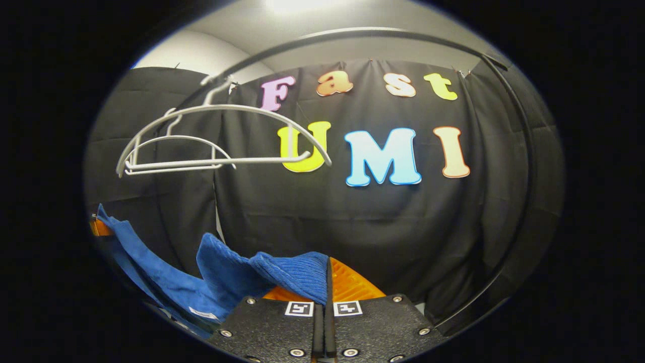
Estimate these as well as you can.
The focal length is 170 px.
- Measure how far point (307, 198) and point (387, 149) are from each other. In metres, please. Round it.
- About 0.46 m
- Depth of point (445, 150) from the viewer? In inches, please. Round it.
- About 23 in
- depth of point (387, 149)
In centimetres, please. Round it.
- About 68 cm
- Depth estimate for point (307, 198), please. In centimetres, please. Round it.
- About 77 cm
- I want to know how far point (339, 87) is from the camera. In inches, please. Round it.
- About 31 in
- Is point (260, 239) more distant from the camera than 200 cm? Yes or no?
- No
